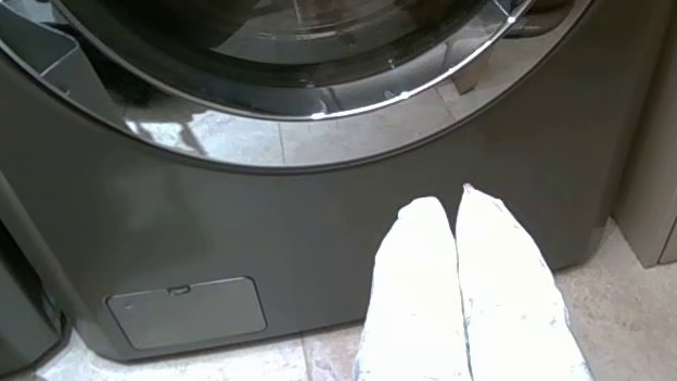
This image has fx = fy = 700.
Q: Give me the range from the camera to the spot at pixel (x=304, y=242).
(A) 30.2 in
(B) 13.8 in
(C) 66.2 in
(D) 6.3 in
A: A
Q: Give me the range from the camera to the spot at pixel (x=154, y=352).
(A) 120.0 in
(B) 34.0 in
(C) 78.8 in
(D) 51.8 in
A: B
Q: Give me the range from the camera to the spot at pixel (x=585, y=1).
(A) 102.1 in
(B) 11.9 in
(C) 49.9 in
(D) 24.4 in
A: D
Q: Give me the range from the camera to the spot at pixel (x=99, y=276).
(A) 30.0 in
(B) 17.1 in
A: A
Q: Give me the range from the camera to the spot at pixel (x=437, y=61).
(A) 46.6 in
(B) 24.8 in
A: B
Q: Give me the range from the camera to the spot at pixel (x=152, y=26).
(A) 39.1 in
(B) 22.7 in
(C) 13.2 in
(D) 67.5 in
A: B
